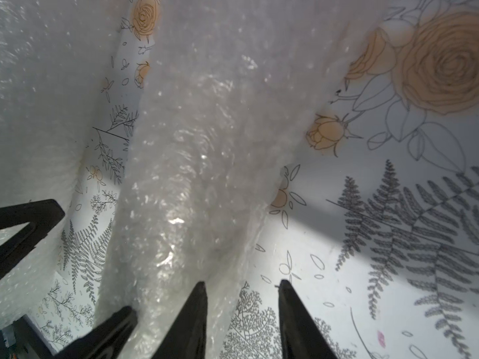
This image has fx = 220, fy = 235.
How far should the hand move laterally to line up with the bubble wrap at <29, 39>, in inches? -> left by 5.0 inches
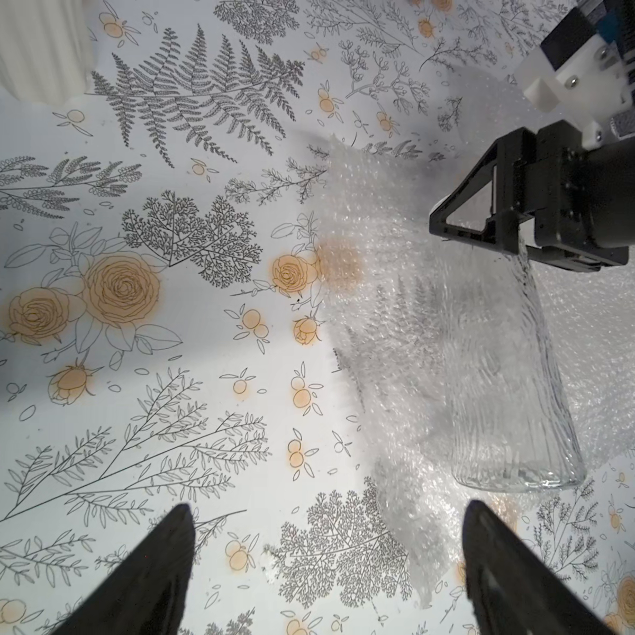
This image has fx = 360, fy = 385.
How far should the hand move laterally to line up with the bubble wrap sheet at <620, 349>, in inches? -> right by 11.9 inches
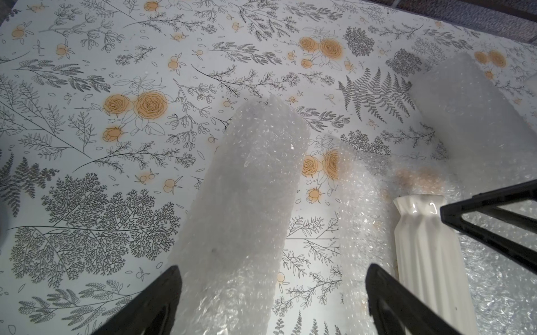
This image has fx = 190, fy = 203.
How far should the hand move laterally to line up with the bubble wrap at <226, 251>, in inches? -> left by 1.3 inches
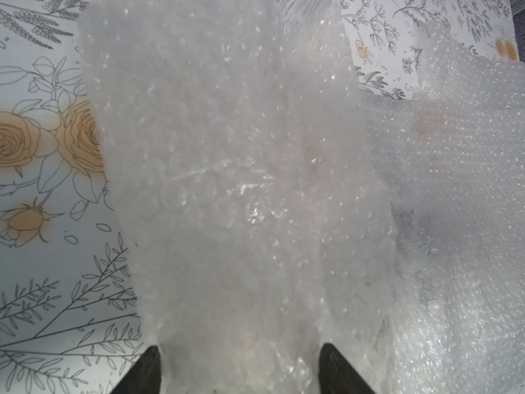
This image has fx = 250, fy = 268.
How far should the hand move laterally to line up with the bubble wrap sheet at <429, 231>, in inches? -> right by 7.5 inches
